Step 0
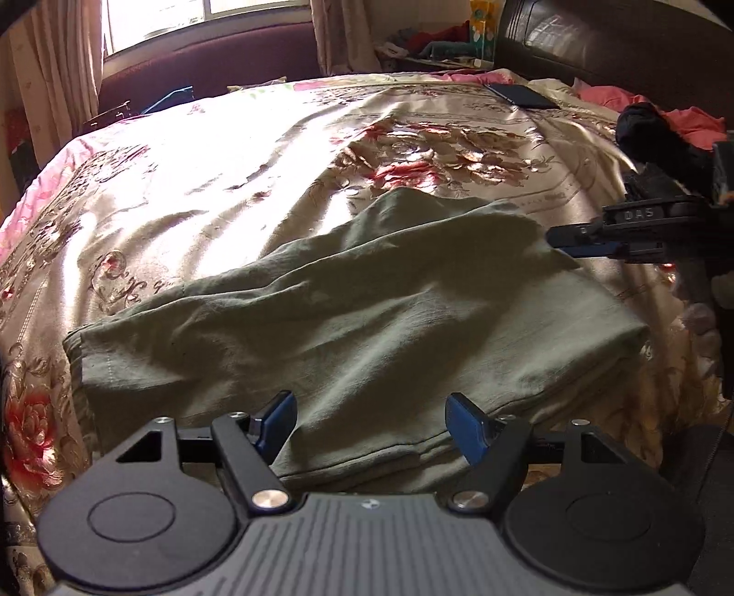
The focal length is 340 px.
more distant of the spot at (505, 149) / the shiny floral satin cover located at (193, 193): The spot at (505, 149)
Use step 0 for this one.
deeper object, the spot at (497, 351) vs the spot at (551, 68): The spot at (551, 68)
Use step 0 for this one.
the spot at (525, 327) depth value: 21 cm
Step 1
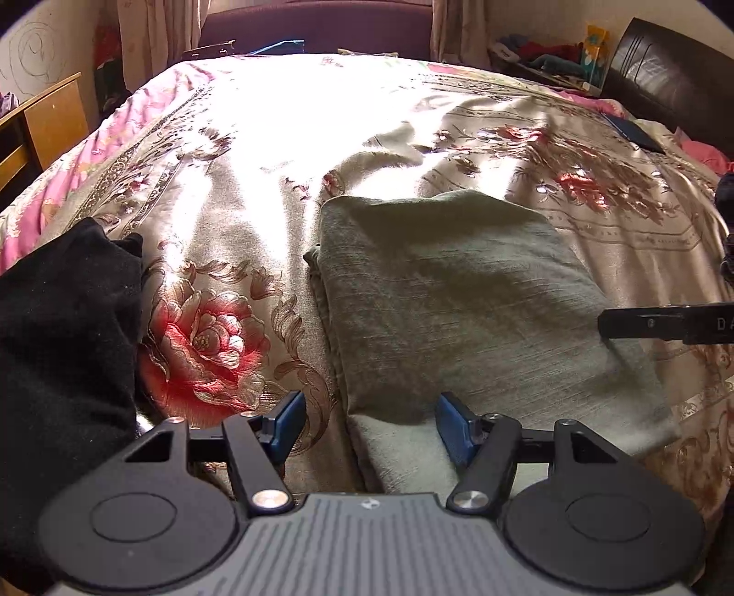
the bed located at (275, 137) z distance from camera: 36 cm
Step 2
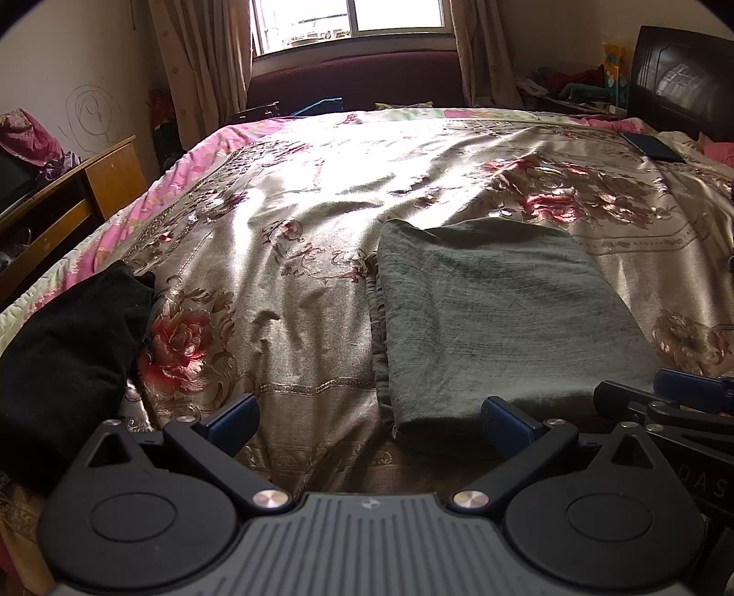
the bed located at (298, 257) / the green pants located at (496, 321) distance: 20 cm
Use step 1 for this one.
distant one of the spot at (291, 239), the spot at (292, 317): The spot at (291, 239)
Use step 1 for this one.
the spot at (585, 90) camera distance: 118 cm
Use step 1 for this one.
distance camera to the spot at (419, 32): 150 cm
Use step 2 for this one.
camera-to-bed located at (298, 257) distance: 34 cm
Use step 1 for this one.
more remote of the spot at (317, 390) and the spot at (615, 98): The spot at (615, 98)
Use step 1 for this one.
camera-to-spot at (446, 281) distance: 17 cm
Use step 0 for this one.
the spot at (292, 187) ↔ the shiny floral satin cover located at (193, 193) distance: 13 cm
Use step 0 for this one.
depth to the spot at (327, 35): 148 cm
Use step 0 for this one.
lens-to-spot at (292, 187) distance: 36 cm
